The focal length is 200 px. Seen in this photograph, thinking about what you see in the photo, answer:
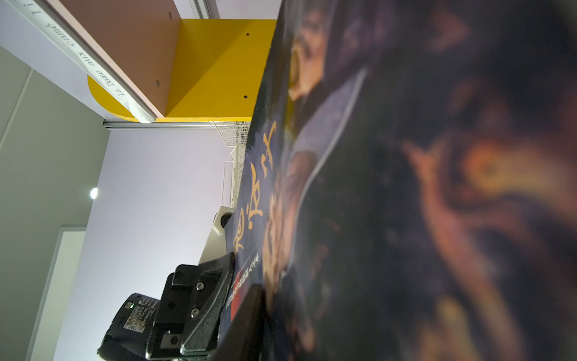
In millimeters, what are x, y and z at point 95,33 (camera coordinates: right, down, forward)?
(-188, -130, 199)

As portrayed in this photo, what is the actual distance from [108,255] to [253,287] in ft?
2.953

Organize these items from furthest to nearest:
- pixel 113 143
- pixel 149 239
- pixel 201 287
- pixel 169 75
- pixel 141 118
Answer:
pixel 113 143, pixel 149 239, pixel 169 75, pixel 141 118, pixel 201 287

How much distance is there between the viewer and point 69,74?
614mm

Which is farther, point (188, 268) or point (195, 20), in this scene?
point (195, 20)

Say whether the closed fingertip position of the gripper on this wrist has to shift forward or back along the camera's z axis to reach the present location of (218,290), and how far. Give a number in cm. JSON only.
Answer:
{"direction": "forward", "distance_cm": 6.0}

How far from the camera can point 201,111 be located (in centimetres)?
32.3

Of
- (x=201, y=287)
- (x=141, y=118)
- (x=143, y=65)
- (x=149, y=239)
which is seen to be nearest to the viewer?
(x=201, y=287)

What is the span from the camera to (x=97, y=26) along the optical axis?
20.1 centimetres

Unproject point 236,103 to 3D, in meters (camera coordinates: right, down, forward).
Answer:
(-0.079, -0.109, 0.330)

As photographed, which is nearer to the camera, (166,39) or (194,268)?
(194,268)

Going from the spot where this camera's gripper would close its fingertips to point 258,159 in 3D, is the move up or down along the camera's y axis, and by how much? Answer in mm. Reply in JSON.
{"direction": "up", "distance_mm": 59}

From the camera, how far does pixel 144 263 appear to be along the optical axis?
0.704 m

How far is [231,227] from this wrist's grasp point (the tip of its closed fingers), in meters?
0.117

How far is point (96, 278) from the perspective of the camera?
694 millimetres

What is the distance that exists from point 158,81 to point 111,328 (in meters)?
0.297

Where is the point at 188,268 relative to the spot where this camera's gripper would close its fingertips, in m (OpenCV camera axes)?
(-0.098, 0.039, 0.112)

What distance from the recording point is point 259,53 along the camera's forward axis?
0.360 meters

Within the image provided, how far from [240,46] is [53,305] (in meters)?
1.233

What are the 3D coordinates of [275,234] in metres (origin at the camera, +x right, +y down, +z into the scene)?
(-0.004, 0.024, 0.085)

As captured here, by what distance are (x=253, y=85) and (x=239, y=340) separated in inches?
13.35

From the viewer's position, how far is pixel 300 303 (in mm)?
64

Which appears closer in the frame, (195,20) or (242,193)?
(242,193)

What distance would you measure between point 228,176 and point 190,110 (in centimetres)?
47.0

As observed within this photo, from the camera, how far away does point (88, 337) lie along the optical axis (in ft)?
2.126

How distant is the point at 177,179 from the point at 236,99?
22.68 inches

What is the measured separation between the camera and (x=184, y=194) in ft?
2.511
